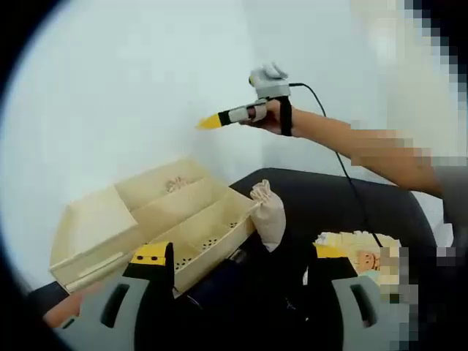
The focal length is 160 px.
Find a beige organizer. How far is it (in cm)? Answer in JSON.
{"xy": [202, 216], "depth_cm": 28.4}
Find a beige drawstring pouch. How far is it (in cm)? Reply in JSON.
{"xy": [268, 217], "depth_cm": 24.9}
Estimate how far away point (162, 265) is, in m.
0.072
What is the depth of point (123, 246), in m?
0.112
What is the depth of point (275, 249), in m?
0.253
